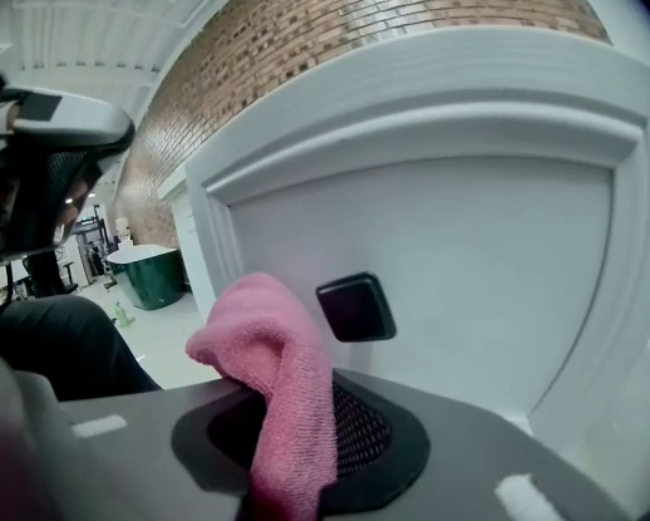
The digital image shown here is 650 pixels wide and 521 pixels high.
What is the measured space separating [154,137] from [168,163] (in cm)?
62.9

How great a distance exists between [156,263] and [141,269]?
0.499 ft

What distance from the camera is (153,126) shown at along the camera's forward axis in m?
1.456

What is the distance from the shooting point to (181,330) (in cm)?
106.2

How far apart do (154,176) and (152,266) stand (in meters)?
1.199

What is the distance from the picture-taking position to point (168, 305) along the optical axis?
1.484 meters

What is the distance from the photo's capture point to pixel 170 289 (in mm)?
1521

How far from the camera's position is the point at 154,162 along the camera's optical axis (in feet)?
5.186

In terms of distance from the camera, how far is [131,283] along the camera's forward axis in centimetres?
125.0

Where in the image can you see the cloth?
(279, 384)

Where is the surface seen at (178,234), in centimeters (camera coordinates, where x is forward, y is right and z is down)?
(60.8, -56.2, -11.3)

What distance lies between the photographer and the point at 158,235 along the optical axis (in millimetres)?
1935

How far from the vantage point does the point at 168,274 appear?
1495 mm

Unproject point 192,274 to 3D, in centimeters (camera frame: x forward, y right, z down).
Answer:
(62.7, -51.1, 4.7)

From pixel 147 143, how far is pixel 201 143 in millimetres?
1590
